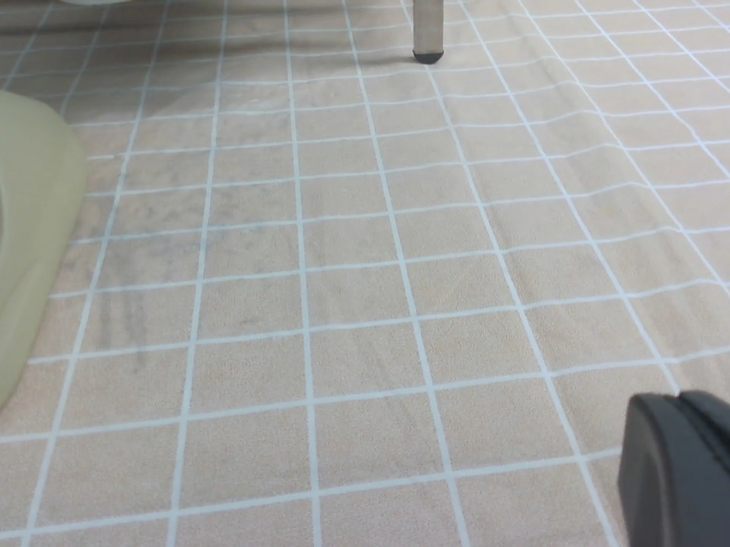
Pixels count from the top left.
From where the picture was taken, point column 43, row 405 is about 11.0 inches away.
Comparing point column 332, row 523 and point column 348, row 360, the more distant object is point column 348, row 360.
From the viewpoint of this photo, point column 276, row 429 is 10.5 inches away.
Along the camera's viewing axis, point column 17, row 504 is 9.8 inches out.
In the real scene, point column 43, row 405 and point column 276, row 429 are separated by 3.8 inches, point to point.
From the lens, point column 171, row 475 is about 10.0 inches away.
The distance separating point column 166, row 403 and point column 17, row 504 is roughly 2.4 inches.
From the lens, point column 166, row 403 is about 10.9 inches away.
